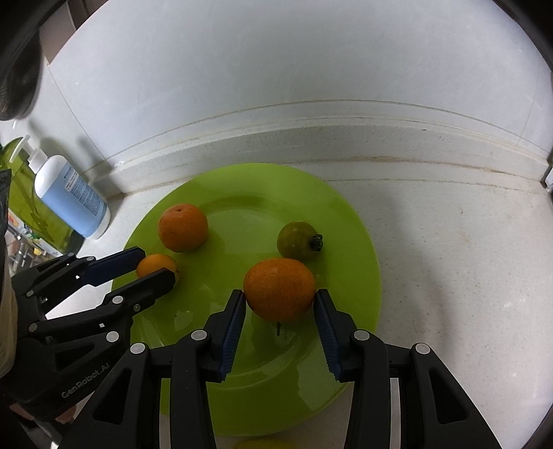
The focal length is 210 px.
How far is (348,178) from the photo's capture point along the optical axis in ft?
0.635

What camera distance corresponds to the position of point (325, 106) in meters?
0.169

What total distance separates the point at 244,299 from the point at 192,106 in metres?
0.186

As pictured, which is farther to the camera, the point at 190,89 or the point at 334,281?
the point at 190,89

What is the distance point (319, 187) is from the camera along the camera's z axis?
0.165 m

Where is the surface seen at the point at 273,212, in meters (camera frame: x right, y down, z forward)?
(-0.004, -0.021, 0.176)

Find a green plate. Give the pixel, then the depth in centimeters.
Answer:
(259,397), 10.1 centimeters

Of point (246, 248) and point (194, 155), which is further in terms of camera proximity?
point (194, 155)

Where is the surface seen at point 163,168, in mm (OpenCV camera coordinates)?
(-140, -84, 221)

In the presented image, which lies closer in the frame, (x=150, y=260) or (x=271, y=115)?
(x=150, y=260)

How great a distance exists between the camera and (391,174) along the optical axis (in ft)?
0.615

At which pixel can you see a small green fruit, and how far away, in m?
[298,241], 0.134 m

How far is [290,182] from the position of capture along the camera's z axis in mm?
175

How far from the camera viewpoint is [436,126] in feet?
0.504

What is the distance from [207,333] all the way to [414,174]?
8.96 inches

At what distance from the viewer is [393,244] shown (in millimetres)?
152

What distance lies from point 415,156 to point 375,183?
6.7cm

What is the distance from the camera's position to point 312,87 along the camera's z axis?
153 mm

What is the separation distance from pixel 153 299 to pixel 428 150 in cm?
28.4

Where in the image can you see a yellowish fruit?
[263,444]
